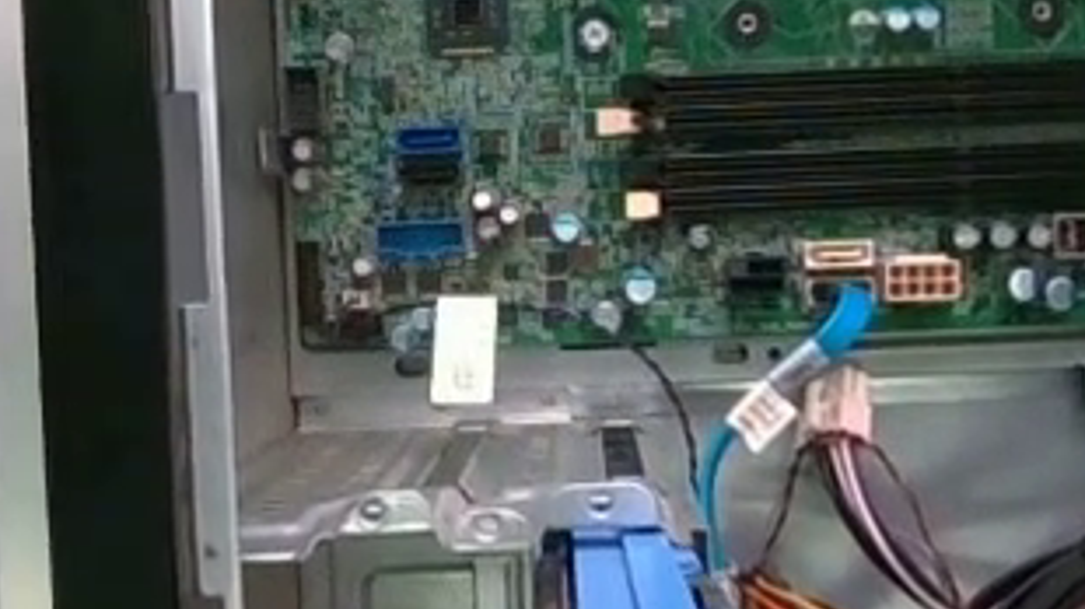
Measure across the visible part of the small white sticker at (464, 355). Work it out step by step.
Actual size ≈ 2.3 cm
Opposite edges: (461, 402), (469, 297)
Size in pixels = sqrt((469 - 461)^2 + (402 - 297)^2) = 105 px
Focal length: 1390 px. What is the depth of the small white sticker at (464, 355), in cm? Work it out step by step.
Depth = focal length * actual size / size in pixels = 1390 * 2.3 / 105 = 30.4 cm
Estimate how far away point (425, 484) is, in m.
0.252
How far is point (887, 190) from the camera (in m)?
0.349
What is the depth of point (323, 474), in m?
0.284
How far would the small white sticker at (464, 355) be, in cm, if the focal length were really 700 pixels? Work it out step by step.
Depth = focal length * actual size / size in pixels = 700 * 2.3 / 105 = 15.3 cm
